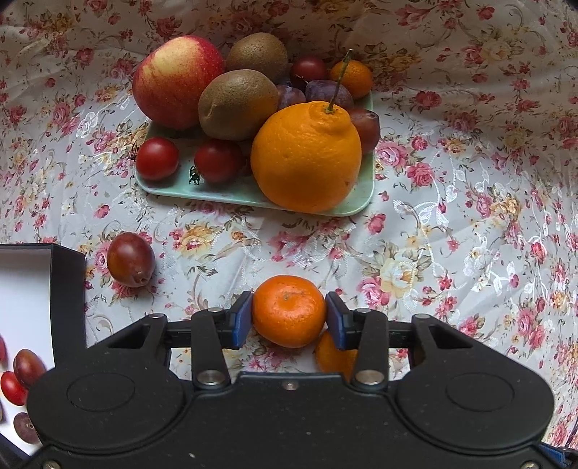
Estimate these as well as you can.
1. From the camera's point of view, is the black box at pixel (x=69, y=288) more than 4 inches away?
yes
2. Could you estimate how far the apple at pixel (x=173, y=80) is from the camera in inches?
5.5
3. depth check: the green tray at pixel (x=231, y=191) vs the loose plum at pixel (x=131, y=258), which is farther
green tray
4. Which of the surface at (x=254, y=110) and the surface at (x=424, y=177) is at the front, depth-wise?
surface at (x=254, y=110)
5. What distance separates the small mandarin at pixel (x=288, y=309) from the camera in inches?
5.1
